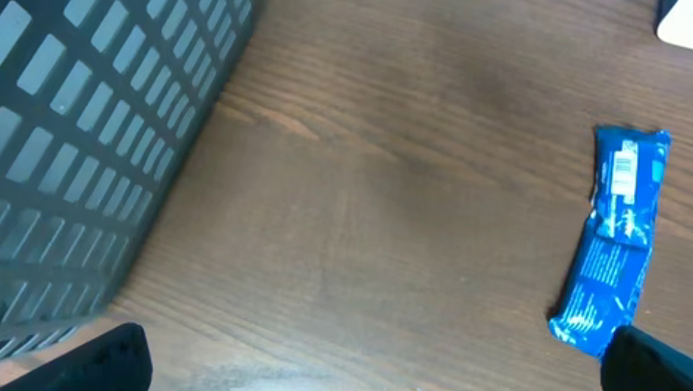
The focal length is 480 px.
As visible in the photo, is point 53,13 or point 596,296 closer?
point 53,13

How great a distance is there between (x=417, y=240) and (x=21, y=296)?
269 mm

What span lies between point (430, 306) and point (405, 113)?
0.168 metres

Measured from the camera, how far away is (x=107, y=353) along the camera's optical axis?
0.089m

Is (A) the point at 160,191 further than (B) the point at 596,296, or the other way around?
(A) the point at 160,191

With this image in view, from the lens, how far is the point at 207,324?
0.391 meters

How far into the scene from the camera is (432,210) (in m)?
0.402

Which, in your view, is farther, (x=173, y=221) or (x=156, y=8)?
(x=173, y=221)

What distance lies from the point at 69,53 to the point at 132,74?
2.15 inches

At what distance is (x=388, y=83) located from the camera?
17.01 inches

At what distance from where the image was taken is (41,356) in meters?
0.388

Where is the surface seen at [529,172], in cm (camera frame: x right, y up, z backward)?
(15.9, 2.0, -40.6)

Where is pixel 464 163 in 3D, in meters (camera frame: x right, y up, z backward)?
(0.103, 0.028, -0.411)

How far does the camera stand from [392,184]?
1.344 ft

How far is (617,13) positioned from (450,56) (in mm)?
171

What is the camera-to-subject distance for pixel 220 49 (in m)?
0.382

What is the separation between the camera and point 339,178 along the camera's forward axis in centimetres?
41.3

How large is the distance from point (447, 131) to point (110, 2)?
27.8 centimetres

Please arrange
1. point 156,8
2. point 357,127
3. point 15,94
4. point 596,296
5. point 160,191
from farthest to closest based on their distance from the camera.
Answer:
point 357,127 → point 160,191 → point 596,296 → point 156,8 → point 15,94

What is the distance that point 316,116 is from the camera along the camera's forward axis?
1.403ft

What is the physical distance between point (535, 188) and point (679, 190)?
4.98 inches

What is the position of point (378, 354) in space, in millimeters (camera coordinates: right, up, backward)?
(25, -125, -378)

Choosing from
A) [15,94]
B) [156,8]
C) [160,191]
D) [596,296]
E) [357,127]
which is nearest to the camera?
[15,94]
